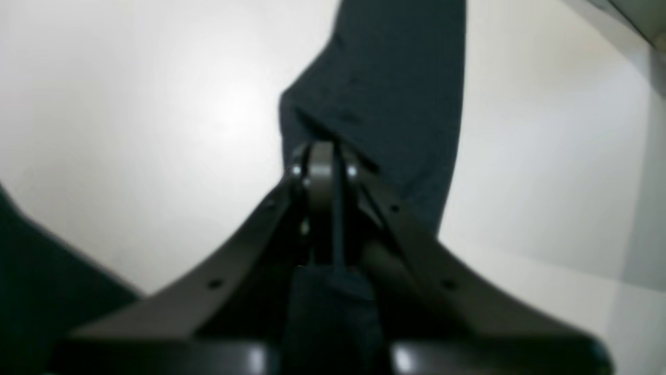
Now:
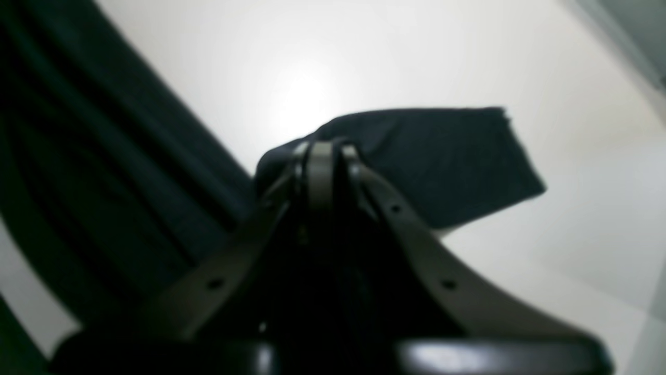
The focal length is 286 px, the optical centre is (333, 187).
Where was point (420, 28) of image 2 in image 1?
out of view
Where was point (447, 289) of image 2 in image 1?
on the gripper
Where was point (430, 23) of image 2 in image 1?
out of view
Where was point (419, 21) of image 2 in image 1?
out of view
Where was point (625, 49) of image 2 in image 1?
out of view
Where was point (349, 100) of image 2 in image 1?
[150, 67]
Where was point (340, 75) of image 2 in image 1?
[136, 37]
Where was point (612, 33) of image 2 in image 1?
out of view
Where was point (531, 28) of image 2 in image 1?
out of view
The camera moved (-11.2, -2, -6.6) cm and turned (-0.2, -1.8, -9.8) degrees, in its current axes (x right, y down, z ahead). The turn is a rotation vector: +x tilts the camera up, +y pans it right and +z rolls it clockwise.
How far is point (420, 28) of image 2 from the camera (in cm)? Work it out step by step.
Match in image 1: out of view, so can't triangulate
Estimated depth ≈ 29.5 cm
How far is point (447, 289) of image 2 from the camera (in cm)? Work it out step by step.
Match in image 1: it moves with the camera, so can't triangulate
Estimated depth ≈ 5.5 cm
